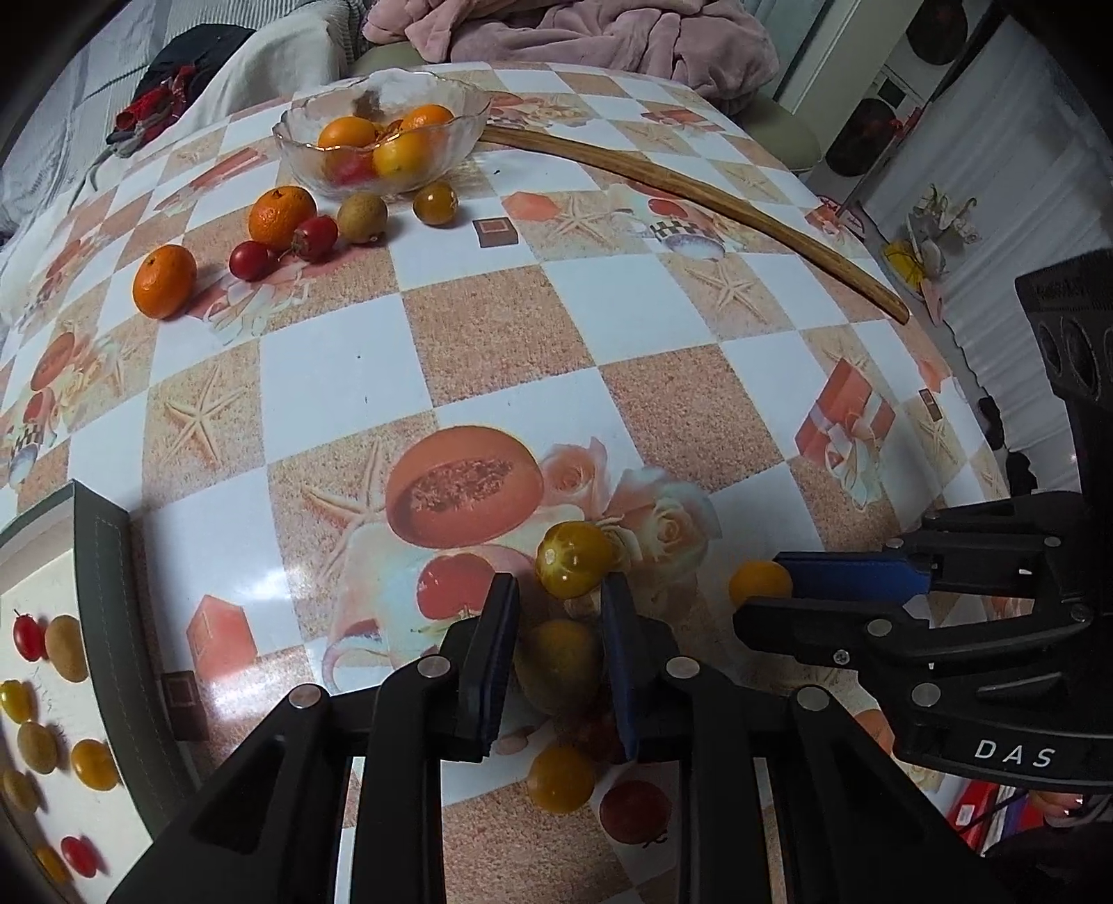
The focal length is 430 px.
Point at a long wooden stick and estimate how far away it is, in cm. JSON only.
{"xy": [542, 142], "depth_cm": 22.4}
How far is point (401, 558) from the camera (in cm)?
12.7
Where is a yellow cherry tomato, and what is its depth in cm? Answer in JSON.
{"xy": [574, 563], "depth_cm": 11.9}
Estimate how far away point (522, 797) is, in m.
0.106
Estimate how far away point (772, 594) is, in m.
0.123
